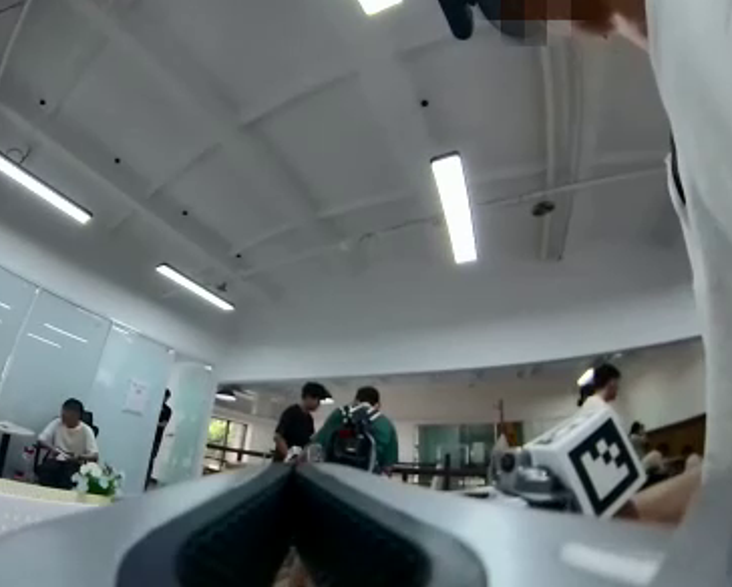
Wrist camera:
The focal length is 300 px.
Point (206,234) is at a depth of 370 centimeters.
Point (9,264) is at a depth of 192 centimeters.
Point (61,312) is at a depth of 245 centimeters.
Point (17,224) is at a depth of 204 centimeters.
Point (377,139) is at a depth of 282 centimeters.
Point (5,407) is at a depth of 160 centimeters.
